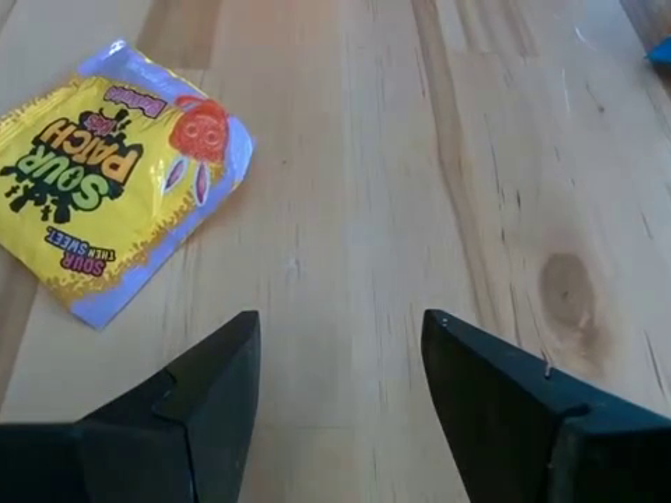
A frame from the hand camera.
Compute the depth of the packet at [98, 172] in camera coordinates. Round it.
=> The range from the camera to the packet at [98, 172] is 13 cm.
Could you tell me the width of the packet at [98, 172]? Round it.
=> To grasp the packet at [98, 172], the gripper must open about 7 cm.
